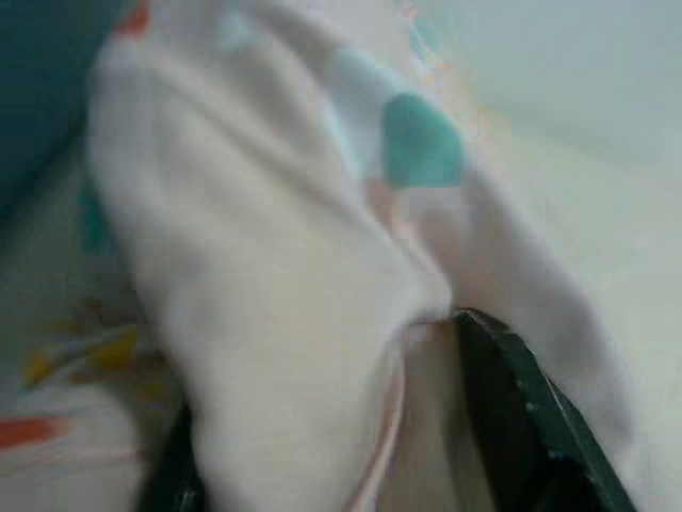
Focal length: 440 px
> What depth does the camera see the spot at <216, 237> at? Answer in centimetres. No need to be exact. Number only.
7
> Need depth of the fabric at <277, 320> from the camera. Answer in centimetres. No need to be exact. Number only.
7
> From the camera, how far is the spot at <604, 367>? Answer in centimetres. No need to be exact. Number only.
9
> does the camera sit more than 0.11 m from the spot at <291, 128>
No
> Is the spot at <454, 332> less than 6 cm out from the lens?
No
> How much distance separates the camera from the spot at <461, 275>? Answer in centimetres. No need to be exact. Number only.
10
